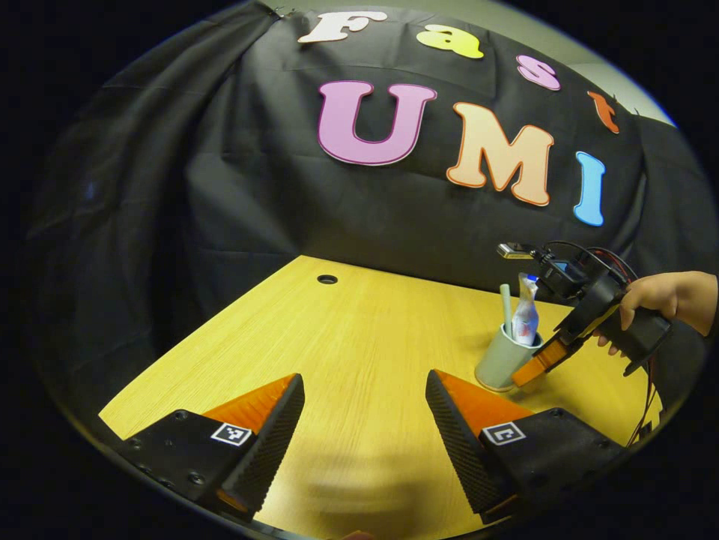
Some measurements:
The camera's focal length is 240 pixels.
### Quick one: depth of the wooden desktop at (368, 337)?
Around 40.6 centimeters.

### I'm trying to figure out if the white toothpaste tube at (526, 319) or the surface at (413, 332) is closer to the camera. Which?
The white toothpaste tube at (526, 319).

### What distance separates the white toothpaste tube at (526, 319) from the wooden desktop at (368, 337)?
Around 26.6 centimeters.

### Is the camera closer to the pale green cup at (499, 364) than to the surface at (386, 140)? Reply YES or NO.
YES.

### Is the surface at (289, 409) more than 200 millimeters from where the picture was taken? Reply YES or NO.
NO.

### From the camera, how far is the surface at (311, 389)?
Around 27.6 centimeters.

